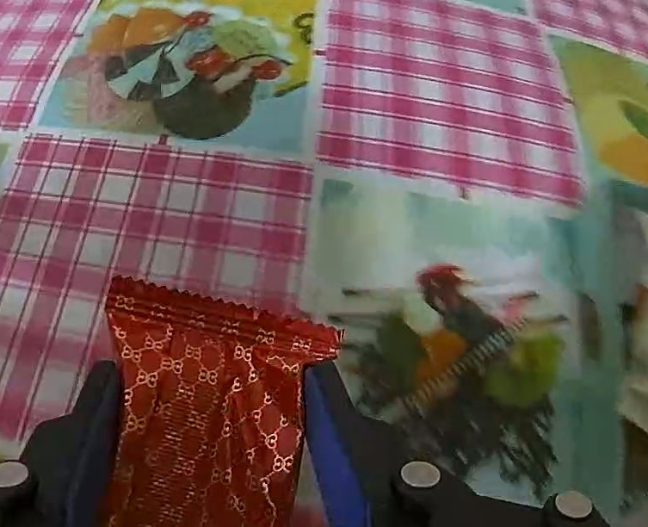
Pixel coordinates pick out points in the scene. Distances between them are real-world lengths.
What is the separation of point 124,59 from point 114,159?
5.7 centimetres

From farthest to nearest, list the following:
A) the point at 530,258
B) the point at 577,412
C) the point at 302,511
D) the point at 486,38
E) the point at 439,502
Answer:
the point at 486,38
the point at 530,258
the point at 577,412
the point at 302,511
the point at 439,502

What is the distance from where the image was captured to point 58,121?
198 mm

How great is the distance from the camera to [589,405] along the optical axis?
0.174 metres

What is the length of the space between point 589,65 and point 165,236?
0.798ft

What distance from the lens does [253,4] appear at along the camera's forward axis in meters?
0.240

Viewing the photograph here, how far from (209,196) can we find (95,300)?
0.057 metres

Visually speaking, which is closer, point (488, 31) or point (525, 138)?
point (525, 138)

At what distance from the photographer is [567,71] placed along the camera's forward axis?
0.823 ft

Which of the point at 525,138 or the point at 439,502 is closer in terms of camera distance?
the point at 439,502

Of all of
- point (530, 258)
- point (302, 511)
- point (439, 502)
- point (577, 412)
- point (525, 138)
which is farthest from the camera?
point (525, 138)

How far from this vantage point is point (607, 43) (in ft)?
0.888

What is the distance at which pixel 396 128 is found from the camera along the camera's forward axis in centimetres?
21.6

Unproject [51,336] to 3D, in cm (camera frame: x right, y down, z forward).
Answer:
(-9.1, 2.6, 16.1)

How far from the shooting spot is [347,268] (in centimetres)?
18.8

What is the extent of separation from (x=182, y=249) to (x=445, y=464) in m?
0.117

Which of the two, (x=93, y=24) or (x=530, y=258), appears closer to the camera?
(x=530, y=258)

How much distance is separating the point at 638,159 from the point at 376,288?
0.524ft

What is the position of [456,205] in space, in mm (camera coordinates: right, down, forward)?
(53, -22, 205)

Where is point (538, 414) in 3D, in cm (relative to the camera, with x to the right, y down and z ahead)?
(7.8, 5.3, 17.4)

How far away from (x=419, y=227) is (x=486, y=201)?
0.033 m

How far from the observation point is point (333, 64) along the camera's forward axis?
22.8 centimetres

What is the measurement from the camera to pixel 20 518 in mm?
63
